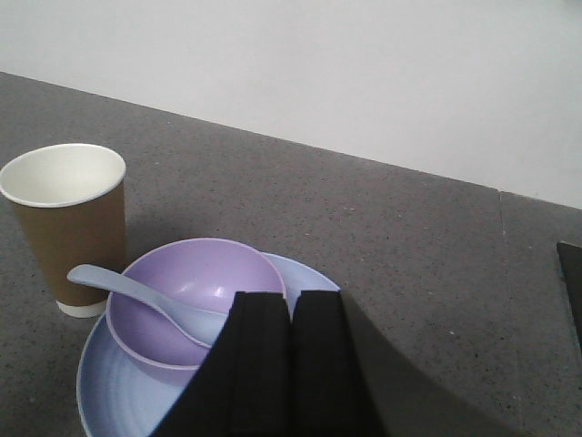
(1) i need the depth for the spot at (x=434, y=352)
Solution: 39.2 cm
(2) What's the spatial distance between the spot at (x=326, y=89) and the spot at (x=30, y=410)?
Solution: 50.3 cm
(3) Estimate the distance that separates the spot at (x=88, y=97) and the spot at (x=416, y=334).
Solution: 65.2 cm
